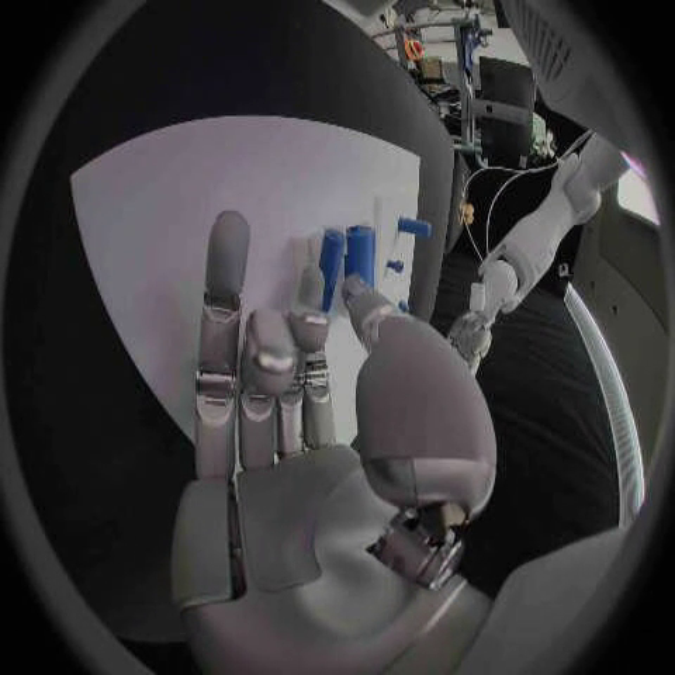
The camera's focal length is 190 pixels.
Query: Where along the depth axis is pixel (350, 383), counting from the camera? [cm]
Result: 26.0 centimeters
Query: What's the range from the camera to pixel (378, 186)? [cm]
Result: 18.1 centimeters
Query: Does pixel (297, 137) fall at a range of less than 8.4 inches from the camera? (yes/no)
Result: yes
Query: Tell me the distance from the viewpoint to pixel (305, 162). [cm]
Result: 11.1 centimeters
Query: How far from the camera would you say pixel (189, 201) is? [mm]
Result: 68 millimeters
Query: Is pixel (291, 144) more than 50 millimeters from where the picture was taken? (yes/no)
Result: yes
